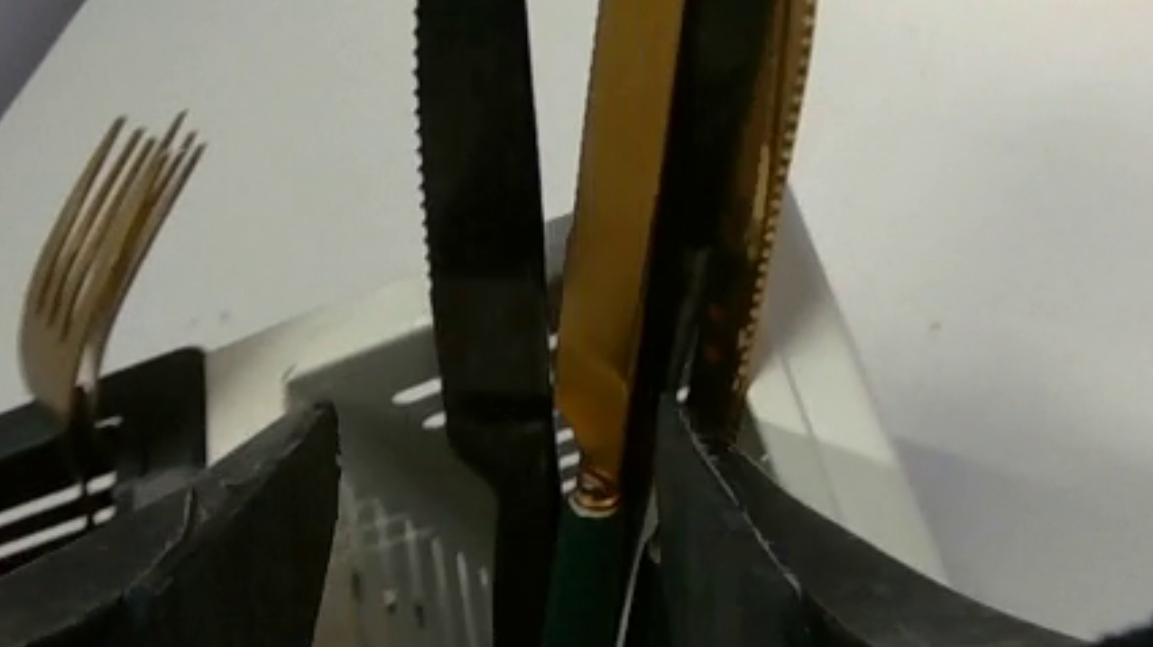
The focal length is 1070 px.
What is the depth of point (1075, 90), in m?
0.293
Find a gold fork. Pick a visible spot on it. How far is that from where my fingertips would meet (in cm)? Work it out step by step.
Where the fingertips would meet: at (493, 430), depth ~ 14.9 cm
Gold fork: at (120, 201), depth ~ 16.9 cm
Ahead = object depth - fingertip depth = 16.9 - 14.9 = 2.0 cm
Right of the fingertips ~ -6.0 cm
Down from the fingertips ~ -3.4 cm
Distance = sqrt(ahead**2 + right**2 + down**2) = sqrt(2.0**2 + (-6.0)**2 + (-3.4)**2) = 7.2 cm
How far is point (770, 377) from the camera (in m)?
0.149
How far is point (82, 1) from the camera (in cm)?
52.9
